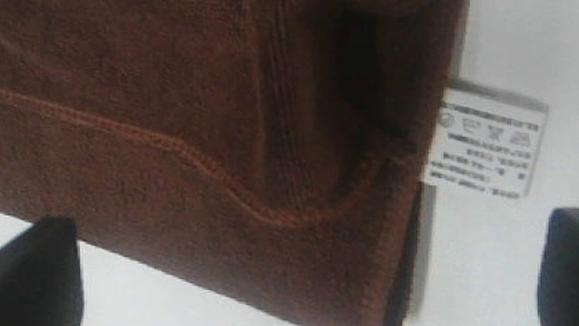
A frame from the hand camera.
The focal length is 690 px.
Operator: From this vantage point, how far off is the tag at <484, 140>?
Robot: 176 mm.
Operator: Whether the tag at <484, 140> is to the gripper's right. True or false?
Robot: true
